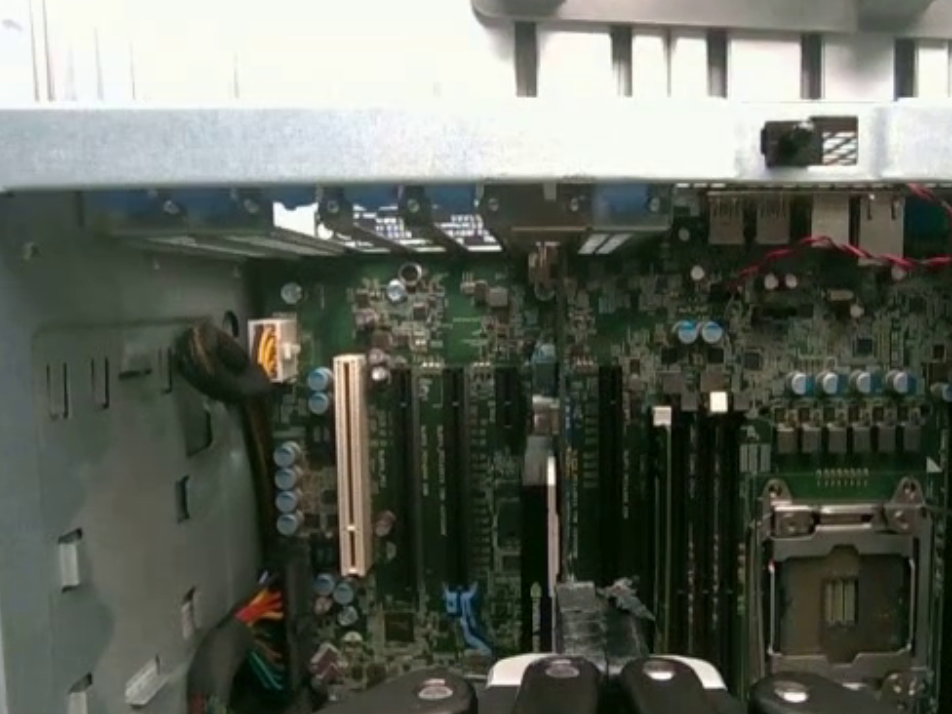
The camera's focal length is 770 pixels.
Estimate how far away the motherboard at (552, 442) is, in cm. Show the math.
Actual size: about 27.3 cm
Endpoints: (275, 436), (946, 451)
Apparent size = sqrt((946 - 275)^2 + (451 - 436)^2) = 671 px
Distance = focal length * actual size / apparent size = 770 * 27.3 / 671 = 31.3 cm
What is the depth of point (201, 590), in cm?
26.1
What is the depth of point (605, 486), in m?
0.31
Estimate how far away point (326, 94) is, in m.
0.31
